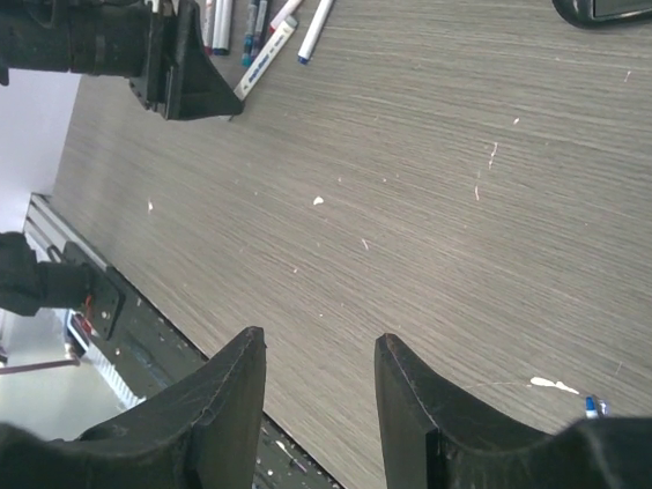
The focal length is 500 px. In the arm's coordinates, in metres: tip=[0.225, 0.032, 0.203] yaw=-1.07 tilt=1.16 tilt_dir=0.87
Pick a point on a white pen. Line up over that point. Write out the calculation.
White pen: at (315, 35)
Where the gripper would land: (530, 351)
Offset right in the picture: about -0.162 m
Offset up in the picture: about 0.275 m
Picture right, in the arm's axes = (cos(yaw), sin(yaw)) = (cos(-1.07), sin(-1.07)) = (0.480, -0.877)
Picture up, in the arm's axes = (-sin(yaw), cos(yaw)) = (0.877, 0.480)
Move = offset right * picture right + offset up * picture up = -0.162 * (0.480, -0.877) + 0.275 * (0.877, 0.480) = (0.163, 0.274) m
Target = tip + move = (0.225, 0.032) + (0.163, 0.274) = (0.388, 0.306) m
Distance to move = sqrt(0.163^2 + 0.274^2) = 0.319 m
Already lined up (within 0.02 m)? 0.319 >= 0.02, so no
